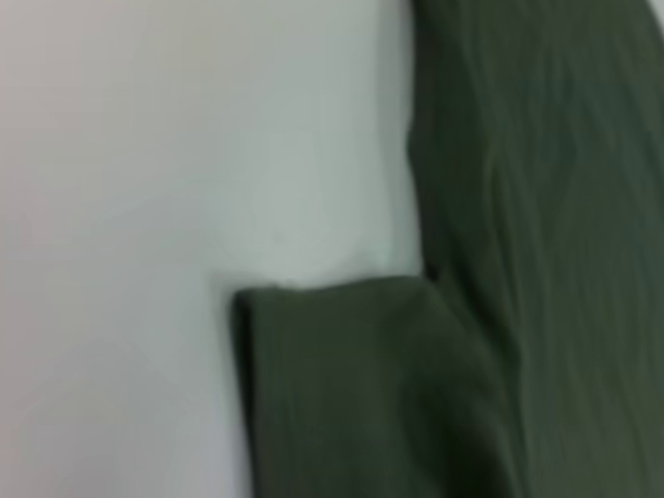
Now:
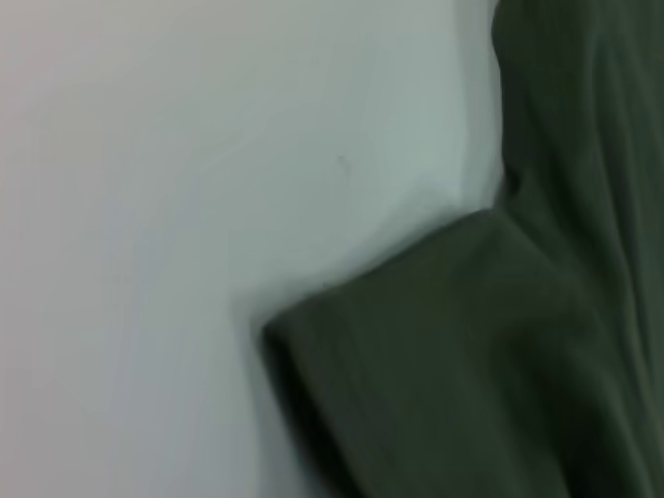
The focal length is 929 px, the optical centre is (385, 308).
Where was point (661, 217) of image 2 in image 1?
[544, 312]
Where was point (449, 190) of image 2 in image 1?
[378, 262]
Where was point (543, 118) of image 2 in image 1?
[456, 218]
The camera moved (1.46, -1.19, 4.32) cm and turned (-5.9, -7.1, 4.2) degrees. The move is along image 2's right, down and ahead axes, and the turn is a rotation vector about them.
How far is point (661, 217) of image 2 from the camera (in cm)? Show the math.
In image 1: (544, 312)
Lens distortion: small
Without the rotation = (544, 312) rotated by (5.9, 7.1, -4.2) degrees = (663, 198)
Disparity in y = 198 − 217 = -19 px
Pixels from centre = 198 − 308 = -110 px
Depth = (focal length × move down − pixels from centre × move ahead) / disparity = (929 × (-1.19) − (-110) × 4.32) / (-19) = (-1105.51 − (-475.2)) / (-19) = -630.31 / (-19) = 33.2 cm
